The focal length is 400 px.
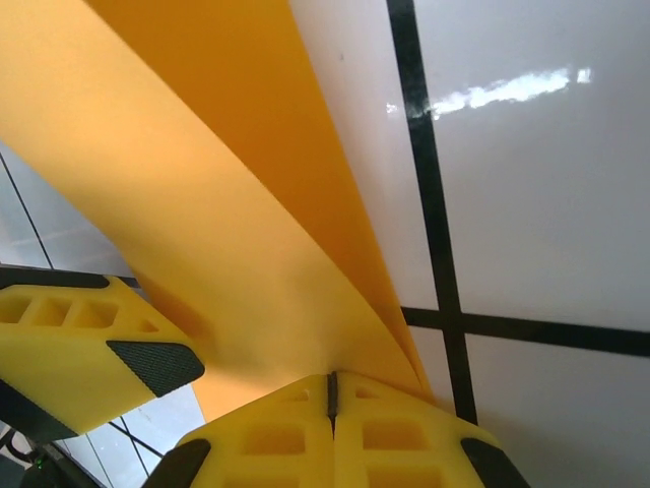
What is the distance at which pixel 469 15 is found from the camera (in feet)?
0.17

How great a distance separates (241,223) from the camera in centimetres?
8.9

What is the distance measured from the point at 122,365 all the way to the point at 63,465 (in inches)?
14.88

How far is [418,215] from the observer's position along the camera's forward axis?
0.07 metres

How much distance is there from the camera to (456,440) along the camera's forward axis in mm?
62

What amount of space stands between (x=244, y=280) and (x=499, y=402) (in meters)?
0.06

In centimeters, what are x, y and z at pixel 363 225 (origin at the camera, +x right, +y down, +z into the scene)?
(0.7, -0.4, 7.3)

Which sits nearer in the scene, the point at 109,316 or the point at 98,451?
the point at 109,316

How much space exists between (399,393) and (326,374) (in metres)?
0.02

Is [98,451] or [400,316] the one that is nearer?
[400,316]

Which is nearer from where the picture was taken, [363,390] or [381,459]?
[381,459]

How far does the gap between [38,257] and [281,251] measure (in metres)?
0.18

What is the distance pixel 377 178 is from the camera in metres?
0.07

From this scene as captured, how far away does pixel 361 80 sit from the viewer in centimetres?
6.3

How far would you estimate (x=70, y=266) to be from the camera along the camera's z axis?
0.18 m

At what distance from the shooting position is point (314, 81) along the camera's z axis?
67 millimetres

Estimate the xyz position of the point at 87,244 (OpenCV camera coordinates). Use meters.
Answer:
(-0.093, -0.002, 0.156)
